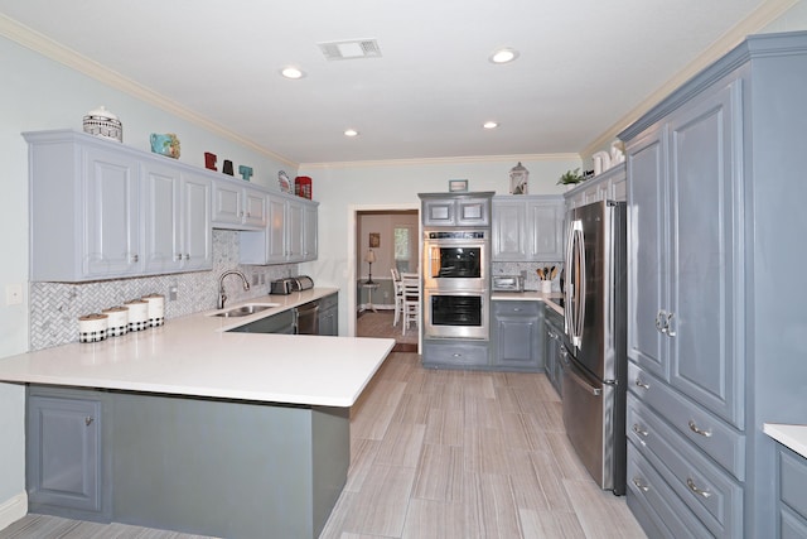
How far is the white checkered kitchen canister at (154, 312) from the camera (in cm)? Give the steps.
Endpoints: (153, 293), (153, 327)
Real span ≈ 25.7 cm
Span in pixels = 327 - 293 = 34 px
Focal length ≈ 380 px
Depth = focal length * real span / span in pixels = 380 * 25.7 / 34 = 287.2 cm
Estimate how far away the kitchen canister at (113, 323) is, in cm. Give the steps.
Endpoints: (114, 306), (114, 336)
Real span ≈ 20.1 cm
Span in pixels = 336 - 306 = 30 px
Depth = focal length * real span / span in pixels = 380 * 20.1 / 30 = 254.6 cm
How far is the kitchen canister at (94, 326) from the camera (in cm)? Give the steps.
Endpoints: (78, 327), (107, 327)
Real span ≈ 18.4 cm
Span in pixels = 107 - 78 = 29 px
Depth = focal length * real span / span in pixels = 380 * 18.4 / 29 = 241.1 cm
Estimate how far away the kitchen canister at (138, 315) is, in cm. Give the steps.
Endpoints: (136, 299), (136, 331)
Real span ≈ 22.9 cm
Span in pixels = 331 - 299 = 32 px
Depth = focal length * real span / span in pixels = 380 * 22.9 / 32 = 271.9 cm
